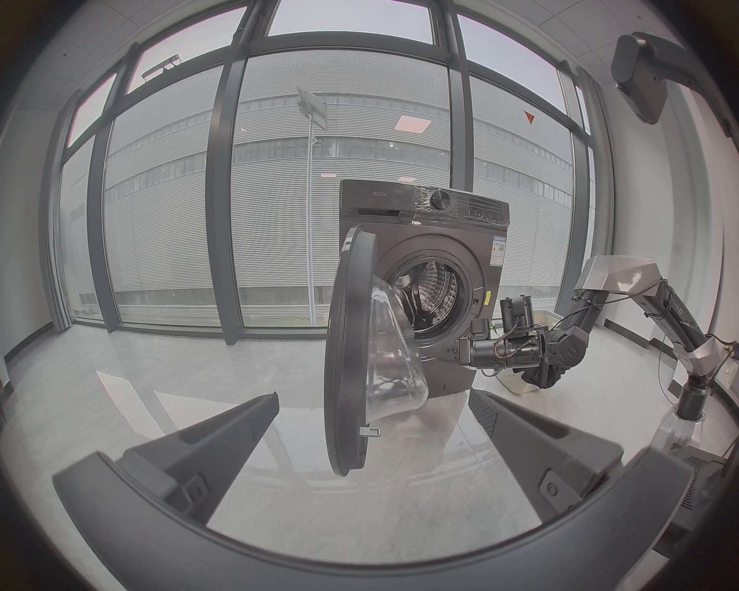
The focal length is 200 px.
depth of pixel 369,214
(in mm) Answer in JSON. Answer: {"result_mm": 534}
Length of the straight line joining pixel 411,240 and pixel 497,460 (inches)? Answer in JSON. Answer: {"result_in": 32}
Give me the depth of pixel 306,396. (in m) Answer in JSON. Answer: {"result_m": 0.80}
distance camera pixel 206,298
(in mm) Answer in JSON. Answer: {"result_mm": 1166}
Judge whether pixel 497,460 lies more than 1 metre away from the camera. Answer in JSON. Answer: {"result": false}
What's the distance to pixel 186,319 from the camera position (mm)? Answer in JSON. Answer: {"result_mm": 1185}
